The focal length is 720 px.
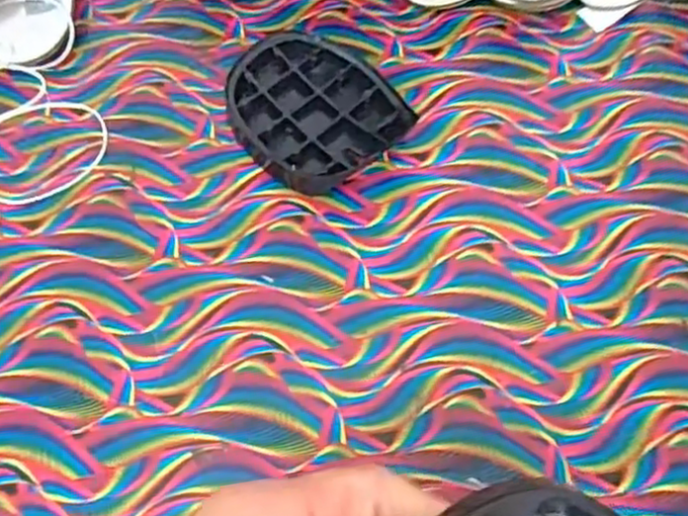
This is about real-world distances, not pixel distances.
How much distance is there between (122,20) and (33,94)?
81mm

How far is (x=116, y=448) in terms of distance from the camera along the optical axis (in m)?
0.325

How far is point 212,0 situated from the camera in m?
0.478

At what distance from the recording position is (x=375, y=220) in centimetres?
39.1

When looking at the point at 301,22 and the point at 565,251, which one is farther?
the point at 301,22

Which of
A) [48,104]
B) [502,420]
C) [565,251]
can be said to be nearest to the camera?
[502,420]

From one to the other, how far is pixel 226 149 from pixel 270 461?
181 mm

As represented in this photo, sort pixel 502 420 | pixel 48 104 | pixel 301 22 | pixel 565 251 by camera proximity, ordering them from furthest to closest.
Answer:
pixel 301 22, pixel 48 104, pixel 565 251, pixel 502 420

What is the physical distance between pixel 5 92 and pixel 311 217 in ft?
0.684

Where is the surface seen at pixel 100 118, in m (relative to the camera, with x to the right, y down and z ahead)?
(-0.145, -0.083, 0.422)

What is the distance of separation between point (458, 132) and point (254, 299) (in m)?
0.157

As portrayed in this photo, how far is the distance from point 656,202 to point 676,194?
1.2 centimetres

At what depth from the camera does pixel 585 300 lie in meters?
0.374

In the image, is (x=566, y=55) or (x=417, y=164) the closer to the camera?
(x=417, y=164)

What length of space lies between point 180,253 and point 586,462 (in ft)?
0.725

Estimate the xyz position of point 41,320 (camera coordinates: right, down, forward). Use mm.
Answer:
(-151, 31, 352)

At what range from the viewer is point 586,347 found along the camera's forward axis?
14.15 inches

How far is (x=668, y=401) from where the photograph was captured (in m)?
0.350

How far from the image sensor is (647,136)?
430 millimetres

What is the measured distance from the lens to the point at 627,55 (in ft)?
1.513

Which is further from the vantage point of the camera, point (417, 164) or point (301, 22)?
point (301, 22)

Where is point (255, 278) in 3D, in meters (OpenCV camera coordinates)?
(-0.046, 0.010, 0.369)

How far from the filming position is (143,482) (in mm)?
317
